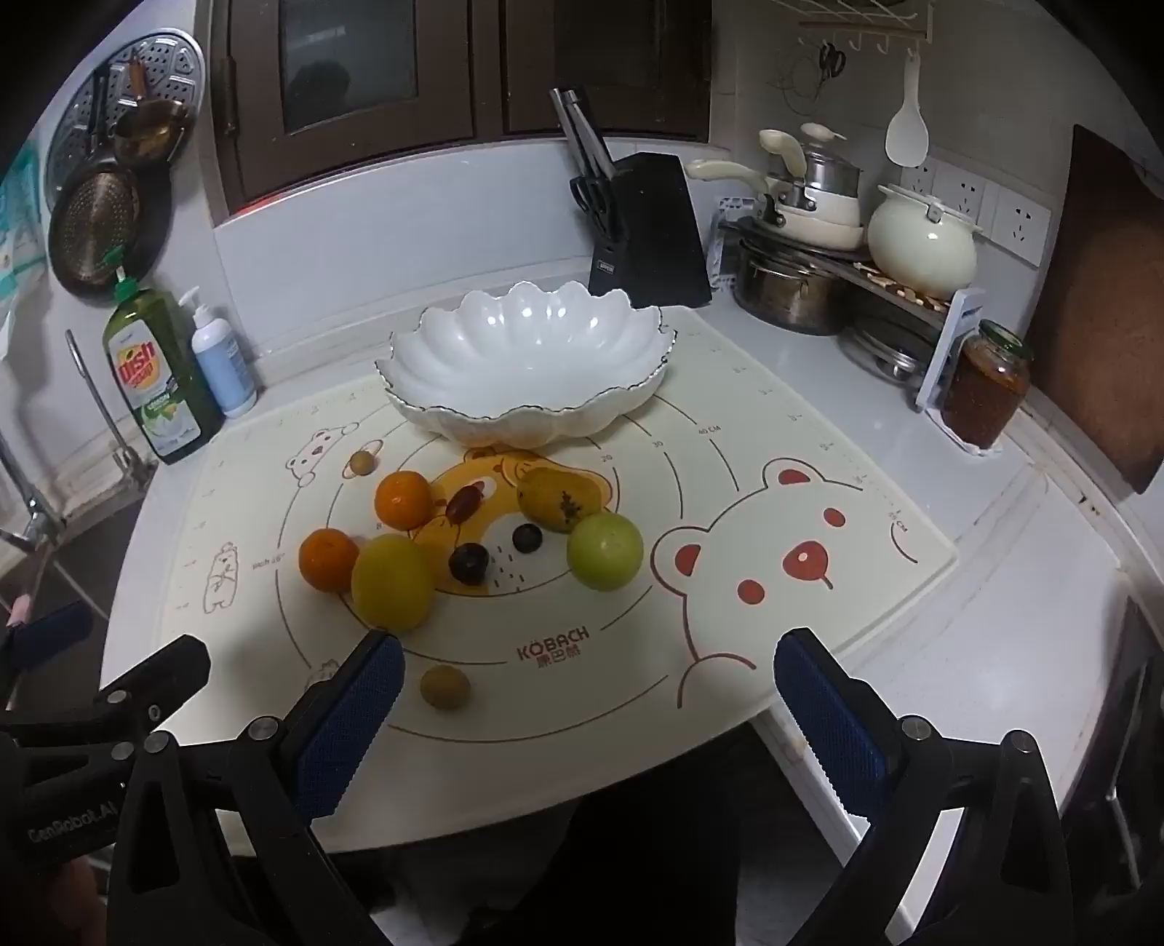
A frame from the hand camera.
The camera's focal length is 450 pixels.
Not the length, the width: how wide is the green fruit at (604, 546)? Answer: Around 47 mm across.
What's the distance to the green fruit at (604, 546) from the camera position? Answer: 268 mm.
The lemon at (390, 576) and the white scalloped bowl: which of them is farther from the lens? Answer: The white scalloped bowl, I'd say.
